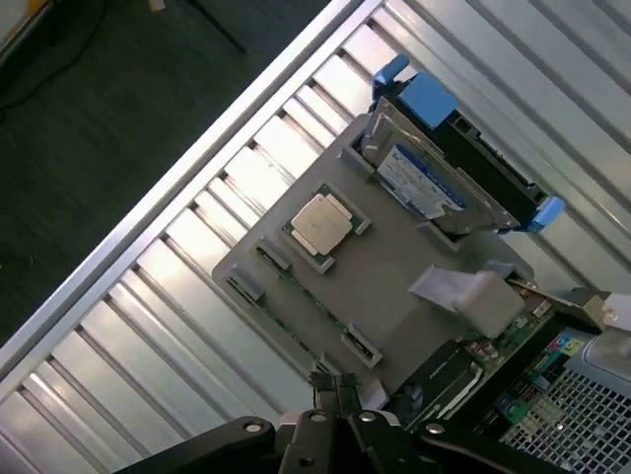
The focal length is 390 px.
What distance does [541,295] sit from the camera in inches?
10.71

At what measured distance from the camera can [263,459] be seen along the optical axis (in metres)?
0.096

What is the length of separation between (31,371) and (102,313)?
0.288 feet

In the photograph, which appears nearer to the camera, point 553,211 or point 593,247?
point 553,211

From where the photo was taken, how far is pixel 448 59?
0.362 metres

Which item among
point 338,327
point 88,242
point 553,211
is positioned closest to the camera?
point 553,211

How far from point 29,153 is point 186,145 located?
52.3cm

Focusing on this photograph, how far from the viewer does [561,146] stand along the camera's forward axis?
359 millimetres

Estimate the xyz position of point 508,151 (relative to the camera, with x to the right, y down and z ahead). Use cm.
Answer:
(18.0, -8.4, 35.9)

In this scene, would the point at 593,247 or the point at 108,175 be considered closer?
the point at 593,247

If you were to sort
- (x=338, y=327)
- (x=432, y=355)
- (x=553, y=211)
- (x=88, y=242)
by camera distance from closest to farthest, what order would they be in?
(x=553, y=211)
(x=432, y=355)
(x=338, y=327)
(x=88, y=242)

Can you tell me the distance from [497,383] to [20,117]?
1.538 metres

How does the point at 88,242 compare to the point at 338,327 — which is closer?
the point at 338,327

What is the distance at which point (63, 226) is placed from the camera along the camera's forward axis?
4.013 ft

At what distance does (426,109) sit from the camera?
7.84 inches

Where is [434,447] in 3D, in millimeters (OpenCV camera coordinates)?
(29, 51, 95)

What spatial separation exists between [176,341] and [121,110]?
1126 millimetres

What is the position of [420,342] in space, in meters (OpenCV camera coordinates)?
(0.094, 0.090, 0.346)

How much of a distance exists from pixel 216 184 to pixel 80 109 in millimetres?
1164

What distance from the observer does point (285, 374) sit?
357mm

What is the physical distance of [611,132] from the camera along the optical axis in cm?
35.9

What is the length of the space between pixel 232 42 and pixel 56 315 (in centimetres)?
111.1

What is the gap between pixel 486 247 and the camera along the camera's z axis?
0.349m
